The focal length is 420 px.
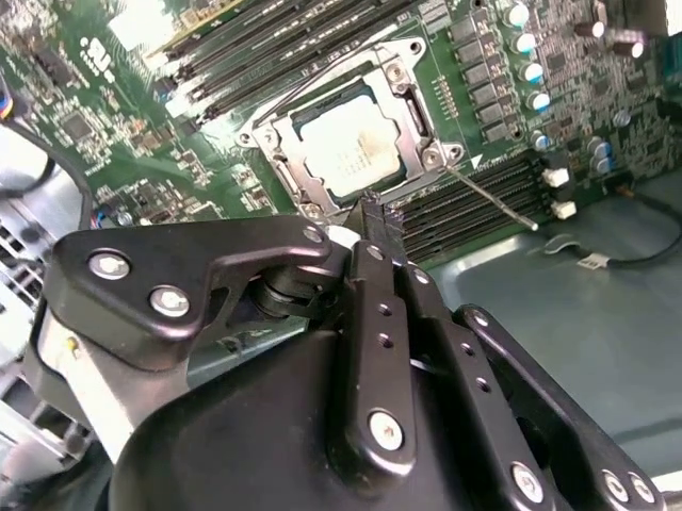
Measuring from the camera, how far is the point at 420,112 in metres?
0.207

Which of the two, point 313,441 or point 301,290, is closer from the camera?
point 313,441

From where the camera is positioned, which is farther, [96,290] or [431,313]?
[431,313]

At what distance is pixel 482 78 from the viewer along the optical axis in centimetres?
19.6

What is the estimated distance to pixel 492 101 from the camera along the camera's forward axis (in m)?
0.205

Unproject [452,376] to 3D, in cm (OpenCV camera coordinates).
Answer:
(2.2, 2.4, 8.3)

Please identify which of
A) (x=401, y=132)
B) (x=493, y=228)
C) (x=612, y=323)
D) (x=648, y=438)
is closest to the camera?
(x=648, y=438)

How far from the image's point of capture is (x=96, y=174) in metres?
0.228

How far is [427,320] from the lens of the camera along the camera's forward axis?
0.100m

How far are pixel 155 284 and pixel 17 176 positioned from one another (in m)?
0.228

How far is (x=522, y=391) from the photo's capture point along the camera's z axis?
0.097 meters

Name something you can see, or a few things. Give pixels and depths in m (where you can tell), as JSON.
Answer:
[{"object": "dark square metal-framed socket", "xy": [410, 105], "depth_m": 0.205}, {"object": "cpu", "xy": [350, 148], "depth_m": 0.212}, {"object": "thin wire lever", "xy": [490, 199]}]

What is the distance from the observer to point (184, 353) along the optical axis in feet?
0.239

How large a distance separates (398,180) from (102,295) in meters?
0.178

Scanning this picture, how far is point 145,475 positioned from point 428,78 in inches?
7.85

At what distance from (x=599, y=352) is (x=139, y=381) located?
0.565 ft

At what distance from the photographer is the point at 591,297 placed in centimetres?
19.2

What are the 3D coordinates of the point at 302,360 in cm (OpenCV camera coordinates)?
(-0.7, 2.0, 7.8)
